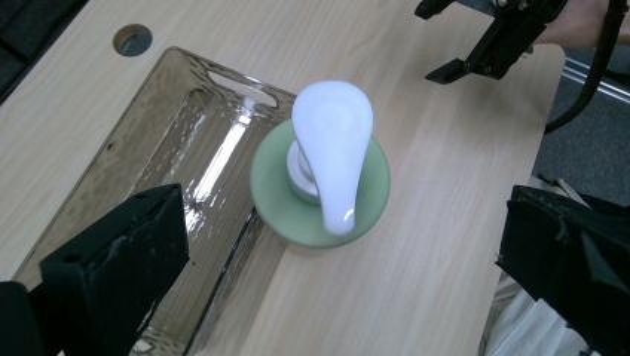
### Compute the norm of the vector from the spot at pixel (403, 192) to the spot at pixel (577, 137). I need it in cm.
100.1

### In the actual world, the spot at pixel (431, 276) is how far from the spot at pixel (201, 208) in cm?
26.0

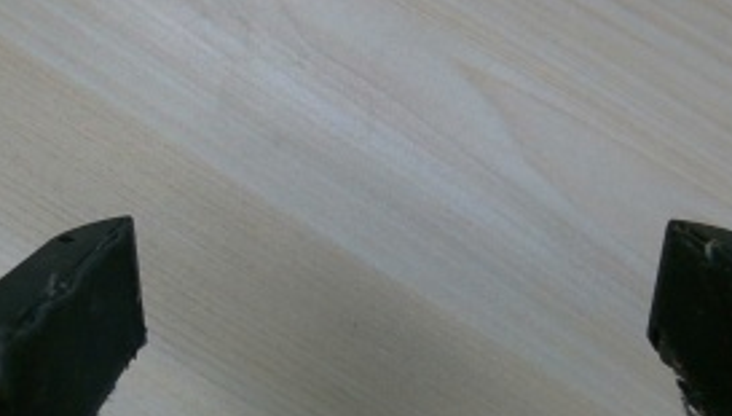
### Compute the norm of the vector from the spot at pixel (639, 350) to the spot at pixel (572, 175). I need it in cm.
5.4

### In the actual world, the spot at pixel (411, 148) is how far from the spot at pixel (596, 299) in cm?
7.0

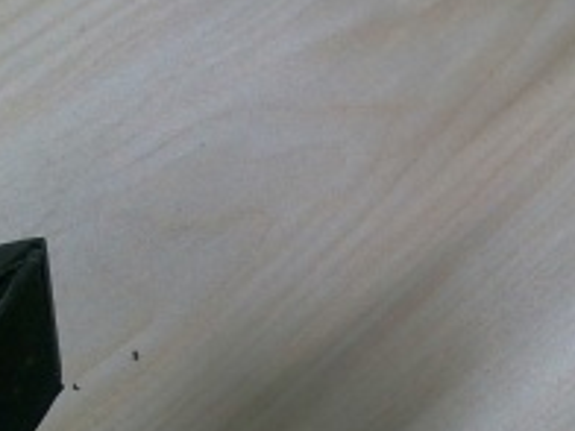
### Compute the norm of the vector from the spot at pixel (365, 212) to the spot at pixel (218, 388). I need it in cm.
4.9

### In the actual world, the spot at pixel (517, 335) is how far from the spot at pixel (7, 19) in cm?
13.7

